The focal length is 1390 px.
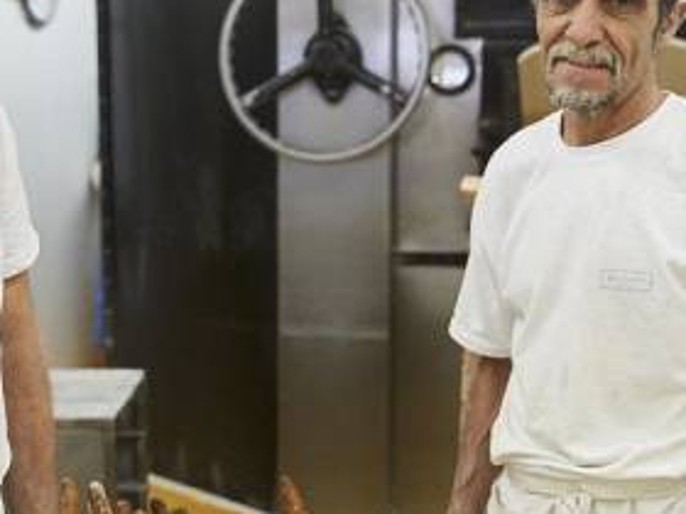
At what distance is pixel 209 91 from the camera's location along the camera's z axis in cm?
503

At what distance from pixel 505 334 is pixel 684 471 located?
14.3 inches

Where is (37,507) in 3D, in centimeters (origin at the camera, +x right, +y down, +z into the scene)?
(-41, 34, 184)

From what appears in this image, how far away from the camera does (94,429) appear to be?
2762 mm

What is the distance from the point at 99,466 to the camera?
2.76 metres

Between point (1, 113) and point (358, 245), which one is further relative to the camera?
point (358, 245)

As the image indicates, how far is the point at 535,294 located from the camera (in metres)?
1.84

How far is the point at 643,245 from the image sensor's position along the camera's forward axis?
1.76 m

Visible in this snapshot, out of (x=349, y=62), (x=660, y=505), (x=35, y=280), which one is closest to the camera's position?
(x=660, y=505)

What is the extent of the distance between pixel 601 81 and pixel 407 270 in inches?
118

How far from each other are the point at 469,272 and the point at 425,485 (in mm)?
2861

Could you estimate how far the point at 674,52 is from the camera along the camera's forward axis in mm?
2932

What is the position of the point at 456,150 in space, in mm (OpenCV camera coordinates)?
(372, -350, 4697)

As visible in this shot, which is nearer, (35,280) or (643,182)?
(643,182)

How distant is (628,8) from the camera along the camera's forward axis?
181cm

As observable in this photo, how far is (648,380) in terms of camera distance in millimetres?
1763

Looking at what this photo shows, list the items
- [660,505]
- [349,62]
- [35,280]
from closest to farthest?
[660,505], [349,62], [35,280]

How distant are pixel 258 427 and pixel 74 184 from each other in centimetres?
297

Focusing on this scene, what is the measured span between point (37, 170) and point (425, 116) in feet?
9.58

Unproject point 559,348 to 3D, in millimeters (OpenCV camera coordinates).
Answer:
(274, 118, 1799)

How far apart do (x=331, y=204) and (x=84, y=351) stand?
3.11 meters

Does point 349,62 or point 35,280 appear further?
point 35,280

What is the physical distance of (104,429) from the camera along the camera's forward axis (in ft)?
9.05
